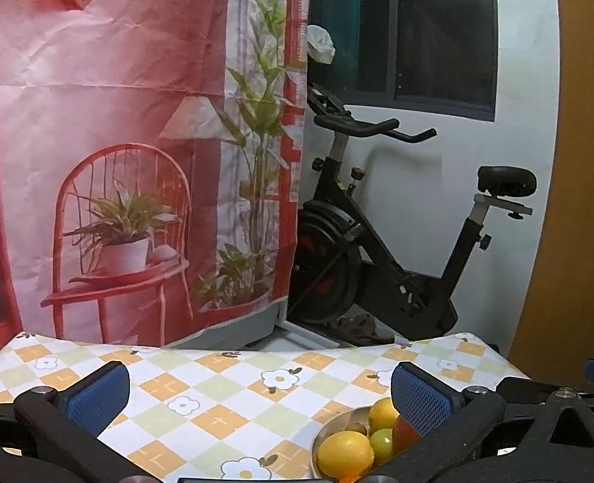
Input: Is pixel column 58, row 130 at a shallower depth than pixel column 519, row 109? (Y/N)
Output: Y.
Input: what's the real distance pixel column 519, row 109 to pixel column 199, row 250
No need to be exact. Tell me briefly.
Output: Around 1.25 meters.
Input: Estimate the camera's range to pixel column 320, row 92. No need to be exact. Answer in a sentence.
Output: I'd estimate 1.53 meters.
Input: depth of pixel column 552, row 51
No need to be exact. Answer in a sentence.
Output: It's 1.18 meters away.
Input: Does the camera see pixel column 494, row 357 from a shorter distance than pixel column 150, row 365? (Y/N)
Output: N.
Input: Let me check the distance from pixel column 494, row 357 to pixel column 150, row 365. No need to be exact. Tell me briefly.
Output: Best guess: 0.61 meters.
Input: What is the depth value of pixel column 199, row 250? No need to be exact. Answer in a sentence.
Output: Pixel column 199, row 250 sits about 1.18 meters away.
